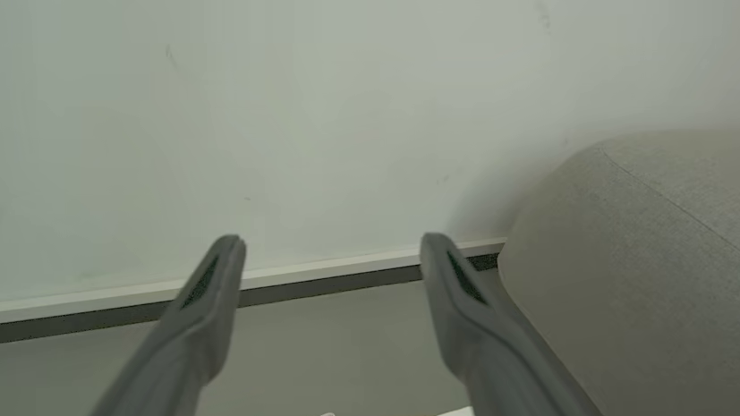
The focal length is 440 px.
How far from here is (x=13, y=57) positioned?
351mm

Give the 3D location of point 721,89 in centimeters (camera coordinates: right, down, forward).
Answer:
(56.7, -19.1, 75.0)

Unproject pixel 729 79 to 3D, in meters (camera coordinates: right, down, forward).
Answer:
(0.573, -0.206, 0.741)

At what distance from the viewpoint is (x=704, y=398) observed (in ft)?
1.295

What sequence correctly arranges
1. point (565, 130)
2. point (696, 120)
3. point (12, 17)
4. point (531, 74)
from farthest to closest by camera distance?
point (696, 120), point (565, 130), point (531, 74), point (12, 17)

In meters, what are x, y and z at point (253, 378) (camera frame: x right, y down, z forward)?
(-0.152, 0.225, 0.556)

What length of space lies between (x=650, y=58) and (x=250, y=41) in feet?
1.846

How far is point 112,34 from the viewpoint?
373 millimetres

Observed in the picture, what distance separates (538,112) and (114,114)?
1.772 ft

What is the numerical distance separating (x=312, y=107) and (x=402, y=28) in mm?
130

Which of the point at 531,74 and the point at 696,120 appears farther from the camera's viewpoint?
the point at 696,120

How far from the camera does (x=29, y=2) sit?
334mm

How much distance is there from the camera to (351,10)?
44.9 centimetres

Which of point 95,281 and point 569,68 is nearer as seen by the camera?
point 95,281

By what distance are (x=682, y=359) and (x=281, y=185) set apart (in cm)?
44.5

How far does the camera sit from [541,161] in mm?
703

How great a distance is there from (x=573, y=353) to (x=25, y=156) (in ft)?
2.077

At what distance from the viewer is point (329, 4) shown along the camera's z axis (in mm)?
438

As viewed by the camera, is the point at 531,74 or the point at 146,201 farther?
the point at 531,74

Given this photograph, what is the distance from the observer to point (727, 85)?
0.747m

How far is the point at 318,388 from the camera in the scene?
22.19 inches

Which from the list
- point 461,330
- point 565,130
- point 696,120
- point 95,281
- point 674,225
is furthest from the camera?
point 696,120

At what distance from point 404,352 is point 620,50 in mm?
512
